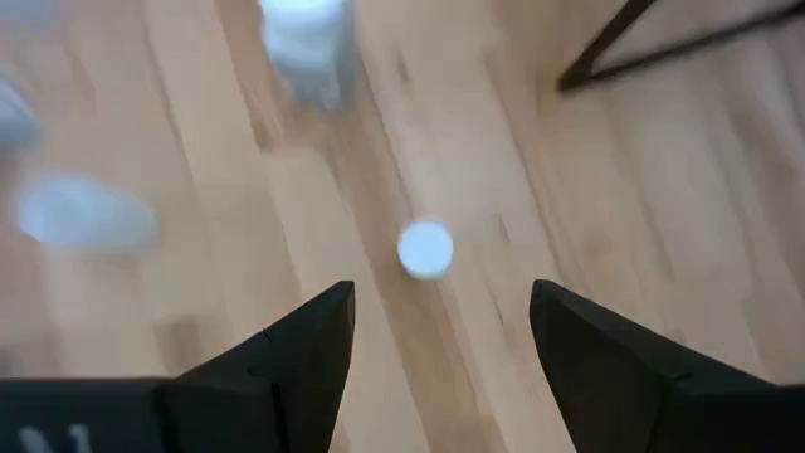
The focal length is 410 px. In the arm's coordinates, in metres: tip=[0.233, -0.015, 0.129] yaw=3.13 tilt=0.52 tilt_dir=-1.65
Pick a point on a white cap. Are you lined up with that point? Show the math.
White cap: at (425, 240)
Spot straight below the gripper: (416, 297)
Offset right in the image: about 0.001 m
Offset up in the image: about 0.026 m
Image right, in the arm's axes = (cos(yaw), sin(yaw)) = (cos(3.13), sin(3.13)) = (-1.000, 0.012)
Image up, in the arm's axes = (-sin(yaw), cos(yaw)) = (-0.012, -1.000)
Move = offset right * image right + offset up * image up = 0.001 * (-1.000, 0.012) + 0.026 * (-0.012, -1.000) = (-0.001, -0.026) m
New position = tip + move = (0.233, -0.015) + (-0.001, -0.026) = (0.232, -0.041) m
Distance to move = sqrt((-0.001)^2 + (-0.026)^2) = 0.026 m
Lined up (within 0.02 m)? 0.026 >= 0.02, so no
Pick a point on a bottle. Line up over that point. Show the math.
Bottle: at (308, 42)
Spot straight below the gripper: (416, 297)
Offset right in the image: about -0.054 m
Offset up in the image: about 0.117 m
Image right, in the arm's axes = (cos(yaw), sin(yaw)) = (cos(3.13), sin(3.13)) = (-1.000, 0.012)
Image up, in the arm's axes = (-sin(yaw), cos(yaw)) = (-0.012, -1.000)
Move = offset right * image right + offset up * image up = -0.054 * (-1.000, 0.012) + 0.117 * (-0.012, -1.000) = (0.053, -0.118) m
New position = tip + move = (0.233, -0.015) + (0.053, -0.118) = (0.286, -0.133) m
Distance to move = sqrt(0.053^2 + (-0.118)^2) = 0.129 m
Lined up before the move (within 0.02 m)? 0.129 >= 0.02, so no
